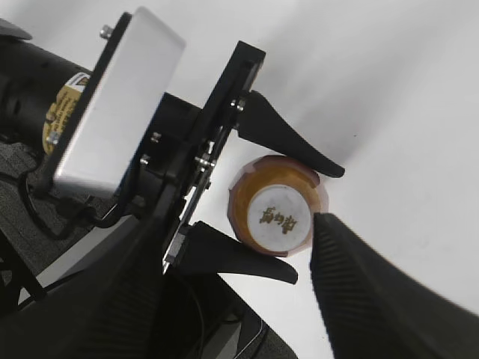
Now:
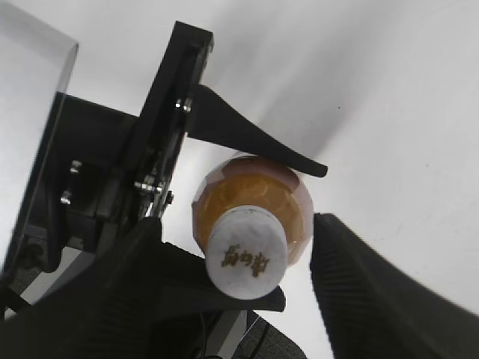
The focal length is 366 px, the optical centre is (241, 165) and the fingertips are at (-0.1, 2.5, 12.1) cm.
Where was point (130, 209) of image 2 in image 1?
[184, 182]
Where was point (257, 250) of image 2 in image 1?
[288, 214]
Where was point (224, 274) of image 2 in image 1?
[260, 229]
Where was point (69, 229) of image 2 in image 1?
[138, 188]
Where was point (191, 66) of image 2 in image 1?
[245, 76]
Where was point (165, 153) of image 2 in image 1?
[218, 141]
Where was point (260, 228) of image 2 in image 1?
[293, 197]
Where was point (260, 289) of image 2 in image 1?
[287, 243]
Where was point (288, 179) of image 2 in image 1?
[311, 176]
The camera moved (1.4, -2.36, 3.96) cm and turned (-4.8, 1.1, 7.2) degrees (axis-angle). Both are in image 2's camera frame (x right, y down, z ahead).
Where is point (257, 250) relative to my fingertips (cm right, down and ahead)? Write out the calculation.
Same point in image 1: (288, 214)
Lens distortion: small
With the camera's turn undone = (288, 214) rotated by (4.8, -1.1, -7.2) degrees = (284, 177)
Disparity in y = 177 - 250 = -73 px
Pixels from centre = 177 - 165 = 12 px
Depth = (focal length * move down - pixels from centre * move ahead) / disparity = (366 * (-2.36) - 12 * 3.96) / (-73) = (-863.76 - 47.52) / (-73) = -911.28 / (-73) = 12.5 cm
Right of the camera = (x - centre x) * depth / focal length = (257 - 241) * 12.5 / 366 = 0.5 cm
Down from the camera = (y - centre y) * depth / focal length = (250 - 165) * 12.5 / 366 = 2.9 cm
Offset = (right, down, depth) - fingertips = (0.5, 2.9, 12.5) - (-0.1, 2.5, 12.1) = (0.6, 0.4, 0.4) cm
Between the fingers? yes
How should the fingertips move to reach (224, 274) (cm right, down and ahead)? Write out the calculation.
Same point in image 1: (260, 229)
Lens distortion: small
With the camera's turn undone = (260, 229) rotated by (4.8, -1.1, -7.2) degrees = (259, 195)
Disparity in y = 195 - 274 = -79 px
Pixels from centre = 195 - 165 = 30 px
Depth = (focal length * move down - pixels from centre * move ahead) / disparity = (366 * (-2.36) - 30 * 3.96) / (-79) = (-863.76 - 118.8) / (-79) = -982.56 / (-79) = 12.4 cm
Right of the camera = (x - centre x) * depth / focal length = (224 - 241) * 12.4 / 366 = -0.6 cm
Down from the camera = (y - centre y) * depth / focal length = (274 - 165) * 12.4 / 366 = 3.7 cm
Offset = (right, down, depth) - fingertips = (-0.6, 3.7, 12.4) - (-0.1, 2.5, 12.1) = (-0.5, 1.2, 0.3) cm
Between the fingers? maybe
